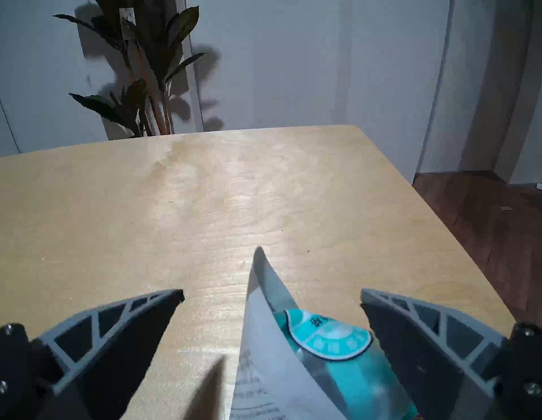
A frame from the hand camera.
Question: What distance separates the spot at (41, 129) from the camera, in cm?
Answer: 152.7 centimetres.

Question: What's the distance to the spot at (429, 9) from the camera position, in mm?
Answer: 1142 millimetres.

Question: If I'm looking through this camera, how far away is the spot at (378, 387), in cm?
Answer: 9.4 centimetres.

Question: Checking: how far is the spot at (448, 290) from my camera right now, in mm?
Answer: 195 millimetres.

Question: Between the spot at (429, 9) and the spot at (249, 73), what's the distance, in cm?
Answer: 95.8 centimetres.

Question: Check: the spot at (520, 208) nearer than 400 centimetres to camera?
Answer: Yes.

